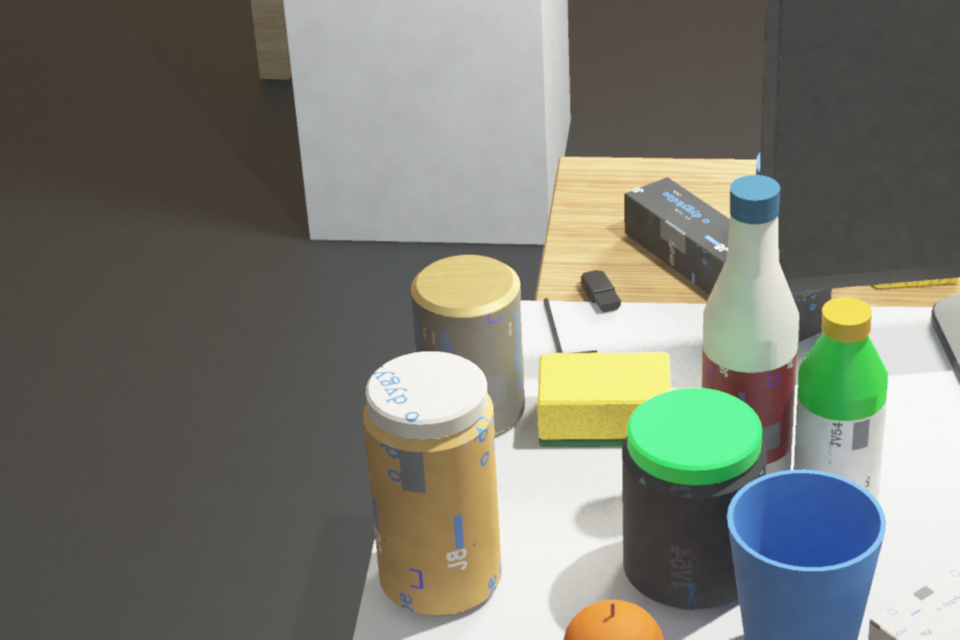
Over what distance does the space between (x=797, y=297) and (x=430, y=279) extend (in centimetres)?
27.8

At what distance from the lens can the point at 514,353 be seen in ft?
4.548

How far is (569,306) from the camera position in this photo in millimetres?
1541

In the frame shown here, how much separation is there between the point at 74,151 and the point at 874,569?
220.4 cm

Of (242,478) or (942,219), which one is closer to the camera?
(942,219)

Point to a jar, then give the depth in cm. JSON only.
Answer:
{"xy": [433, 482], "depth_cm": 119.8}

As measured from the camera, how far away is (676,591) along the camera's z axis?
4.082 ft

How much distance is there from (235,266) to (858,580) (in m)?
1.811

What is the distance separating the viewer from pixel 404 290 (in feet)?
9.117

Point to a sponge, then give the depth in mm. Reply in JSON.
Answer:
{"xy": [595, 395], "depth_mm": 1381}

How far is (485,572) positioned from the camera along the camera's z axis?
1.255 meters

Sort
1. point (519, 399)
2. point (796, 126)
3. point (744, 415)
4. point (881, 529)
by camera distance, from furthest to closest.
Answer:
1. point (519, 399)
2. point (796, 126)
3. point (744, 415)
4. point (881, 529)

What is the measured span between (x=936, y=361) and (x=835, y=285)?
0.398 feet

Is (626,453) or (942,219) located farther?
(942,219)

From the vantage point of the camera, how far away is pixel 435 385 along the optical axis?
1205mm

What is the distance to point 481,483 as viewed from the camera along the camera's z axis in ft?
3.992

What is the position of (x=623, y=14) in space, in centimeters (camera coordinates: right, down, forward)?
(24.4, -51.9, 344.9)

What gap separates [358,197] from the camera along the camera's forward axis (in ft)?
9.328

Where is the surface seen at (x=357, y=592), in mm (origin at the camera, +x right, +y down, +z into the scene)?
(-137, 305, 2276)
